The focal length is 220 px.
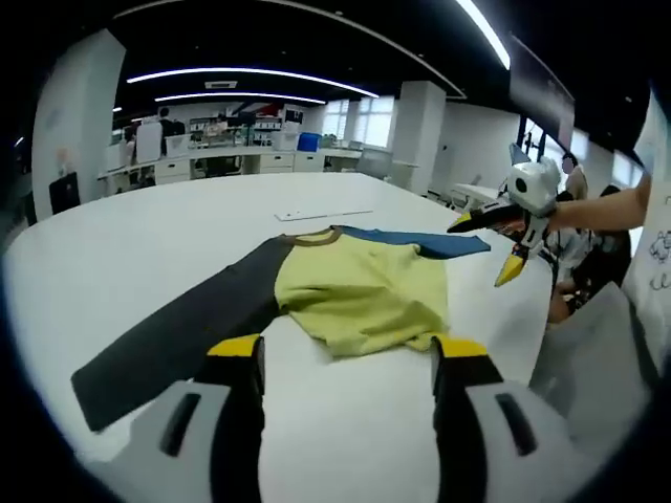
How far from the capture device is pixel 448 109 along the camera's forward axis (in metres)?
4.399

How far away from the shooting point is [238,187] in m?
0.754

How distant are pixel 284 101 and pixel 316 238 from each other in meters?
7.124

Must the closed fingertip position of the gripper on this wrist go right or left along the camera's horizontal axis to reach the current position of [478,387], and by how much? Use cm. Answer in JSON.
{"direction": "right", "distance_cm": 5.0}

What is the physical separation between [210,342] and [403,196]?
0.924 meters

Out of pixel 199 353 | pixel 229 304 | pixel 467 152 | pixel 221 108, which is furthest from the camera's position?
pixel 221 108

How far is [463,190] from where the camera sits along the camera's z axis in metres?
2.192

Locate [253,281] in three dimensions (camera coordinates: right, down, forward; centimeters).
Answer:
(-13.5, 5.2, 30.1)

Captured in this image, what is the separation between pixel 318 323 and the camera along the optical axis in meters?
0.256

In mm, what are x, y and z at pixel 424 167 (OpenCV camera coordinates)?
(1712, -1708, 4383)

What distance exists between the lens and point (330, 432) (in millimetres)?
142

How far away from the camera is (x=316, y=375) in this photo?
0.196 meters

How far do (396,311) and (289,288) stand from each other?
137 millimetres

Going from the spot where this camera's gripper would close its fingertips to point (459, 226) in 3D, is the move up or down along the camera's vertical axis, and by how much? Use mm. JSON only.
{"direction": "up", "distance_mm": 81}

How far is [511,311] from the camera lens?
31.6cm

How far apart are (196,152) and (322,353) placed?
2.641 metres

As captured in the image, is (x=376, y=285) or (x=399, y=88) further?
(x=399, y=88)

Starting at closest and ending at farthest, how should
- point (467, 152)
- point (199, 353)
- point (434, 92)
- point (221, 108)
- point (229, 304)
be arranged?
point (199, 353), point (229, 304), point (434, 92), point (467, 152), point (221, 108)

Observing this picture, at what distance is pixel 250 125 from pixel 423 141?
435.6 cm

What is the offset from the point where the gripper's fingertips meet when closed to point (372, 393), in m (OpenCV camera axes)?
(0.030, 0.097, 0.060)

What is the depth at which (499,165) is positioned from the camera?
12.396 feet

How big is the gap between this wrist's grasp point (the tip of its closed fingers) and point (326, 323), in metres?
0.142

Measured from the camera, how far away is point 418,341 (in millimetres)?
238

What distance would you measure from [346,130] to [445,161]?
3.185m

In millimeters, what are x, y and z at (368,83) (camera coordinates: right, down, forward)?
(603, -4233, 4604)

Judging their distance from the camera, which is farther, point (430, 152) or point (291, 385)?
point (430, 152)
